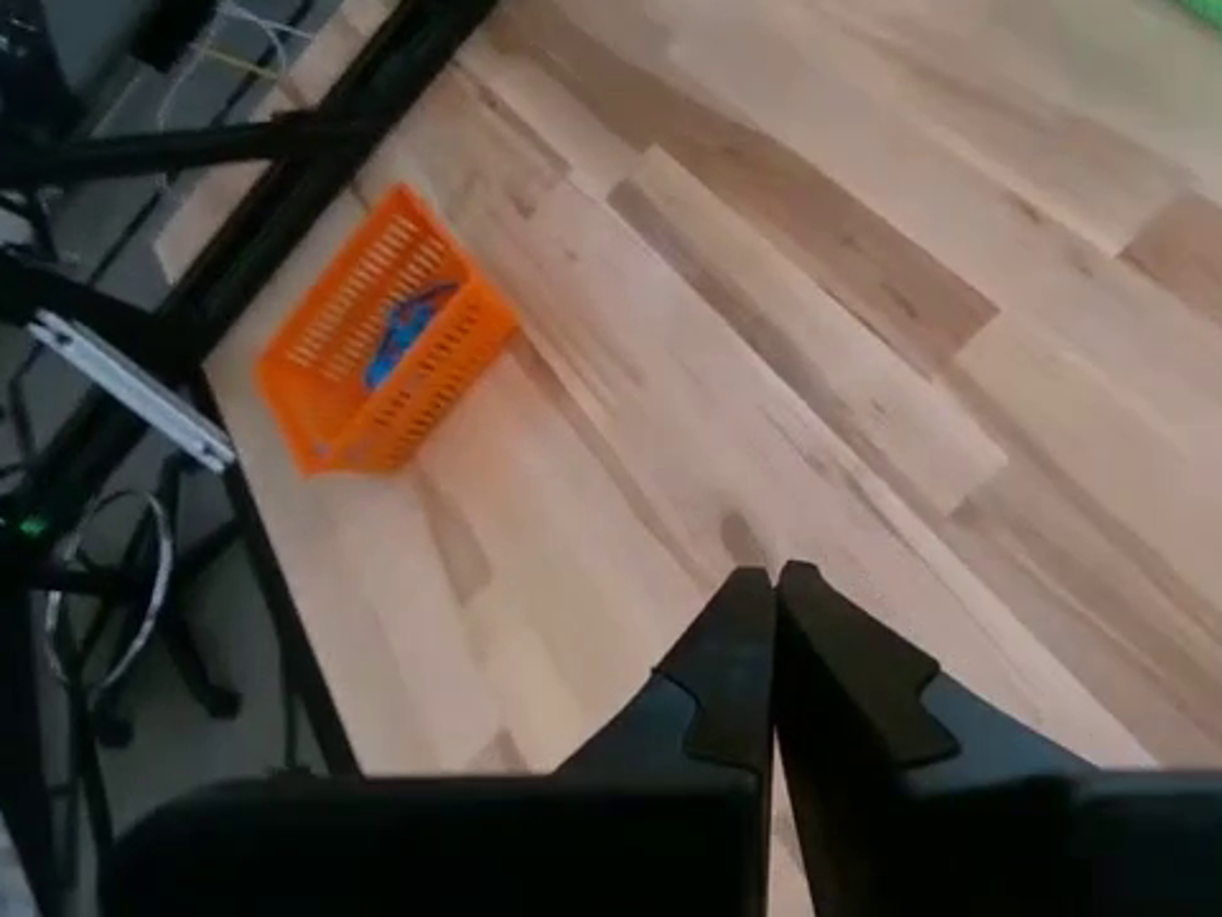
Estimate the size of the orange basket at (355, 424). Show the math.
Actual size ≈ 16.0 cm
Opposite edges: (290, 450), (460, 254)
Size in pixels = √((460 − 290)² + (450 − 254)²) = 259 px
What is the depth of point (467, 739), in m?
0.428
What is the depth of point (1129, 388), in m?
0.325
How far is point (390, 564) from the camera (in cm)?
49.0
